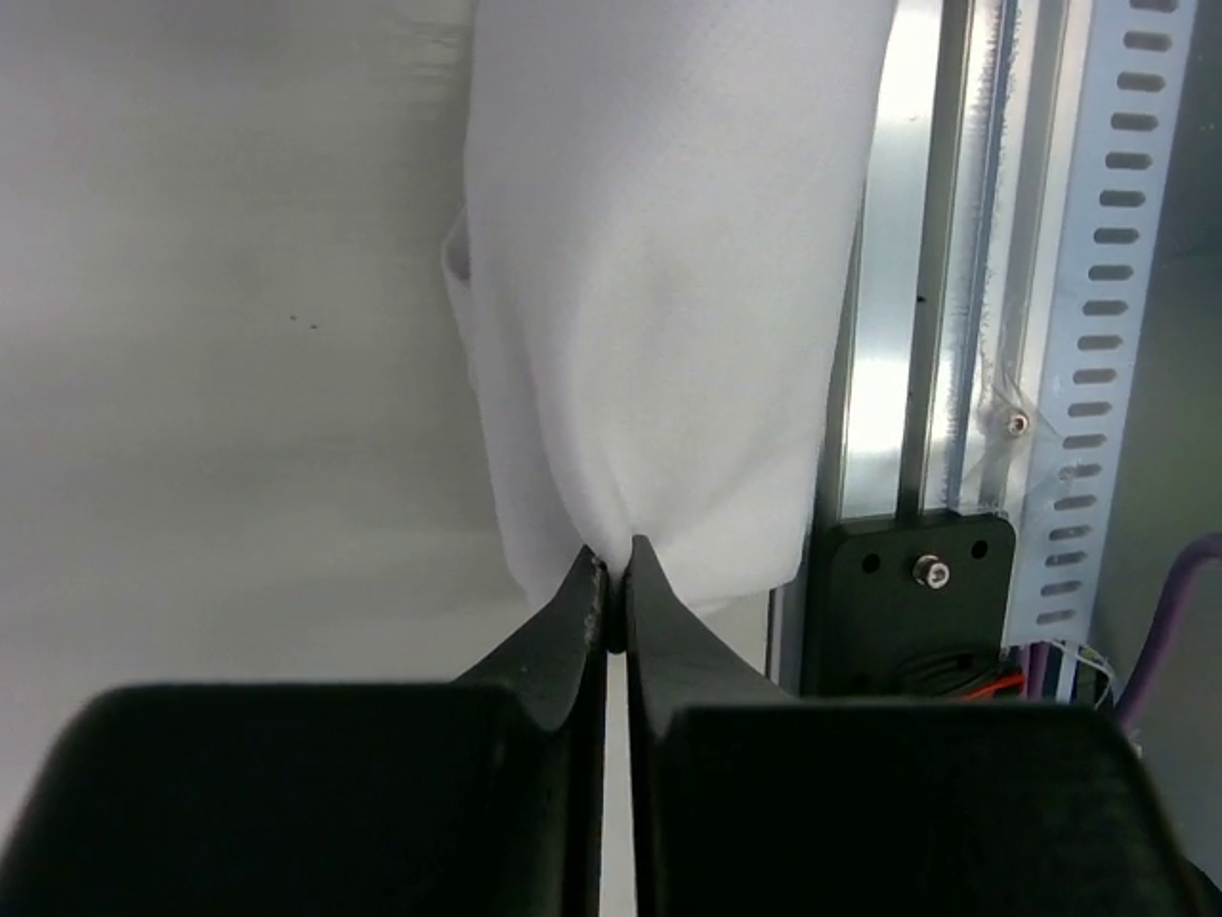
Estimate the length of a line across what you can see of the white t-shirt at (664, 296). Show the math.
Actual size ≈ 9.3 cm
Endpoints: (443, 268), (839, 319)
Size in the image = √((839 - 443)² + (319 - 268)²) = 399 px
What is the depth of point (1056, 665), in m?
0.278
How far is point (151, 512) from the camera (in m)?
0.177
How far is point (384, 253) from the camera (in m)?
0.178
